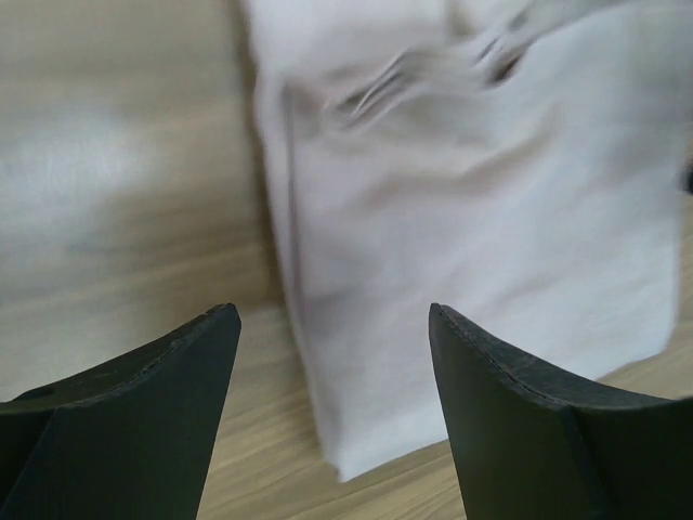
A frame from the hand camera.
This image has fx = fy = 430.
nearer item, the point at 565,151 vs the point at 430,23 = the point at 430,23
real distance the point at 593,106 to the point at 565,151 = 1.1 inches
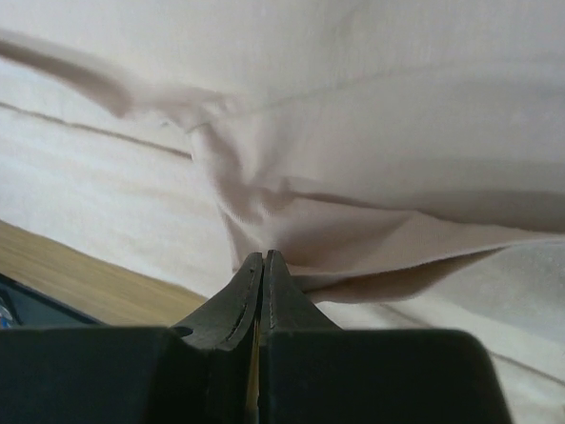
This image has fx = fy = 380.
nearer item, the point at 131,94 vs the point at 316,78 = the point at 316,78
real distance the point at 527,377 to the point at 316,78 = 7.3 inches
